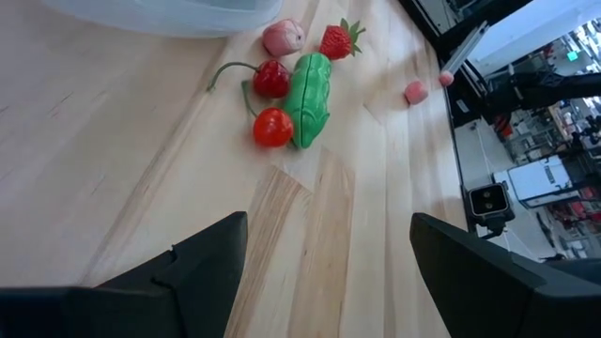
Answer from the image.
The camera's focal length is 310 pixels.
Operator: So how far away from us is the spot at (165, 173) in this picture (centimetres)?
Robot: Estimated at 15cm.
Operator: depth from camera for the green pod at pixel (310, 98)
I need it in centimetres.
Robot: The camera is 21cm from the green pod at pixel (310, 98).
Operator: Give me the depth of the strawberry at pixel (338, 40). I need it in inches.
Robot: The strawberry at pixel (338, 40) sits about 11in away.
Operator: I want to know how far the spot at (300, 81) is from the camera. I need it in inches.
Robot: About 9in.
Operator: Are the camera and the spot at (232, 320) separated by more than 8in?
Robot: no
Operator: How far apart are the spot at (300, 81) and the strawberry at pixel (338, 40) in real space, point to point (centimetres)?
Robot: roughly 10cm
